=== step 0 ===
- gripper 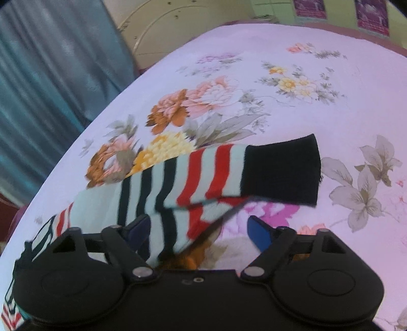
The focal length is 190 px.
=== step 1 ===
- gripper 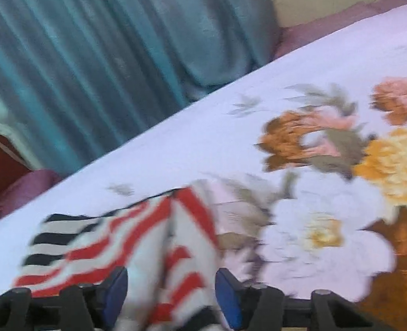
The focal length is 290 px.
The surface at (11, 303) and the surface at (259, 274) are 202 mm apart.
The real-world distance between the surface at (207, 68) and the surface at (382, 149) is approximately 1249 mm.
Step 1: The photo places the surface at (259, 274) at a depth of 231 mm.
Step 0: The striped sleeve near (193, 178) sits 211 mm from the camera.
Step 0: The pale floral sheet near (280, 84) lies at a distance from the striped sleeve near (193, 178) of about 203 mm.
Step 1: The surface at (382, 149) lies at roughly 271 mm from the camera.
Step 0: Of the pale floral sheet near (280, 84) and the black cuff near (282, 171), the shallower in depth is the black cuff.
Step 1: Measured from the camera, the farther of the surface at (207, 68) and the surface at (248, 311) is the surface at (207, 68).
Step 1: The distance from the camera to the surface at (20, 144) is 1500 mm.
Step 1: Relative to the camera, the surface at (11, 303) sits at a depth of 67 mm.
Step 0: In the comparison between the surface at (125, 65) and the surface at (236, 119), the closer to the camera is the surface at (236, 119).
